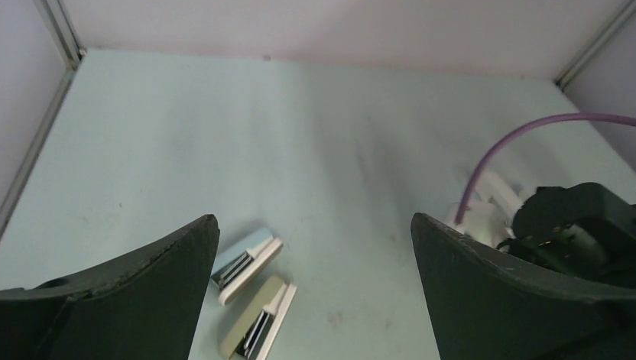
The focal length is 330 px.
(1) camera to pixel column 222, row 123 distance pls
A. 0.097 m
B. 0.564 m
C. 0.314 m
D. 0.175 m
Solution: B
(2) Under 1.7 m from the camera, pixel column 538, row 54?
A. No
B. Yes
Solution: B
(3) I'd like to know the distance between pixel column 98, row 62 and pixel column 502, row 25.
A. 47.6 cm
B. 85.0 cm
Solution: B
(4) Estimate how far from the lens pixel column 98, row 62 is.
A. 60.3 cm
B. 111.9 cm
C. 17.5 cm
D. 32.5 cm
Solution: A
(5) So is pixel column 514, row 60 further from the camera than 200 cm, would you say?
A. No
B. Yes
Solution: A
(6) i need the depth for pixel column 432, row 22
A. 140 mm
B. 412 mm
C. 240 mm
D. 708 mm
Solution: D
